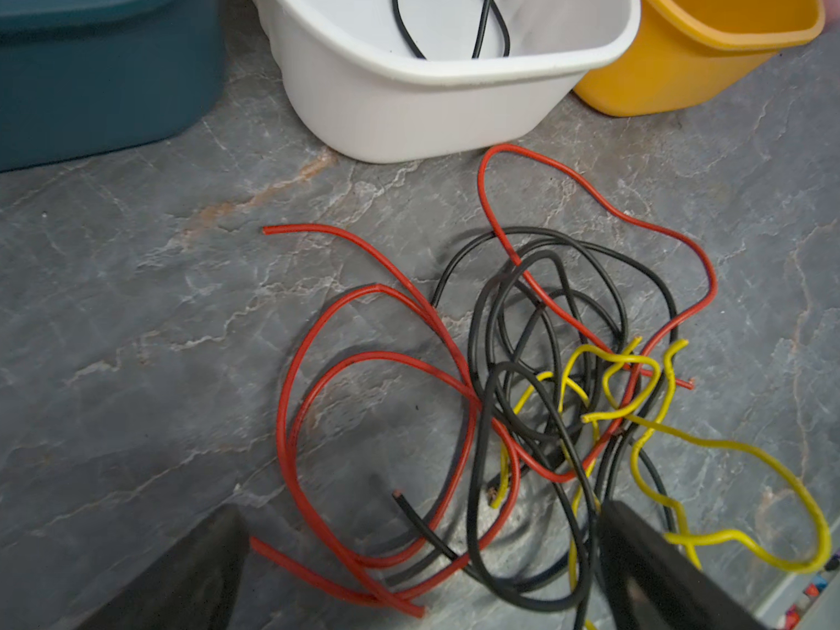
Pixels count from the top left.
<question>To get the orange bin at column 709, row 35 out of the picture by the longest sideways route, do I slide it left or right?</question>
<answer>left</answer>
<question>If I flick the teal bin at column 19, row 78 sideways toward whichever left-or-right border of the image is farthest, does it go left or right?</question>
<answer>right</answer>
